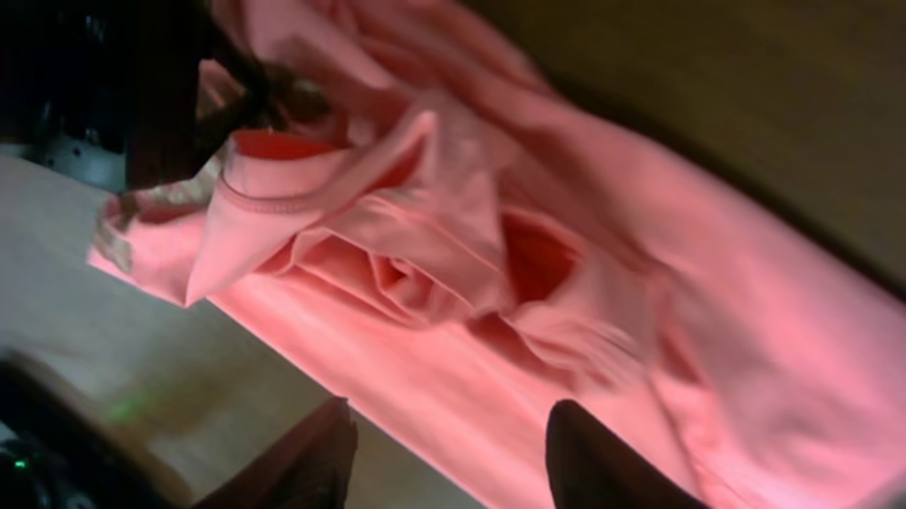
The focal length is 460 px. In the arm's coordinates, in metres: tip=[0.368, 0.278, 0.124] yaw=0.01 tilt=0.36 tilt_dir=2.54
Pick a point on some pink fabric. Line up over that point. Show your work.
Pink fabric: at (489, 263)
Going straight down, the gripper lands at: (522, 284)
Offset right in the image ≈ -0.011 m
Offset up in the image ≈ 0.012 m
Image right, in the arm's axes = (cos(yaw), sin(yaw)) = (cos(0.01), sin(0.01)) = (1.000, 0.010)
Image up, in the arm's axes = (-sin(yaw), cos(yaw)) = (-0.010, 1.000)
Move = offset right * image right + offset up * image up = -0.011 * (1.000, 0.010) + 0.012 * (-0.010, 1.000) = (-0.011, 0.012) m
New position = tip + move = (0.368, 0.278) + (-0.011, 0.012) = (0.357, 0.290) m
Distance to move = sqrt((-0.011)^2 + 0.012^2) = 0.016 m
Already lined up (within 0.02 m)? 0.016 < 0.02, so yes
